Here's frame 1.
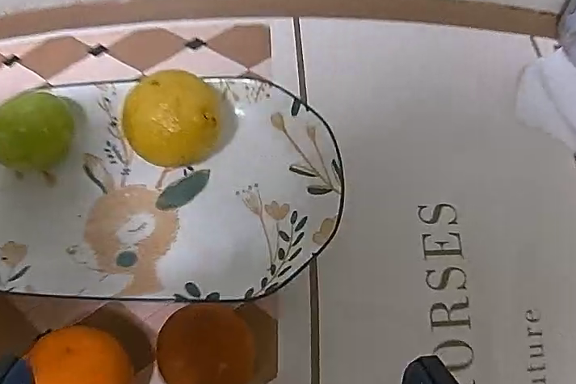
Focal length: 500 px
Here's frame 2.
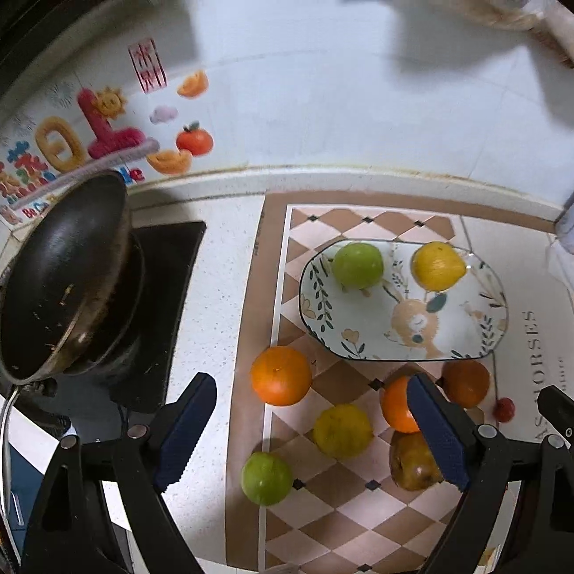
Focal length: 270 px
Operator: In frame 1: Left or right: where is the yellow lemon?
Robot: Left
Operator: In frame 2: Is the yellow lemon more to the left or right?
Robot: Right
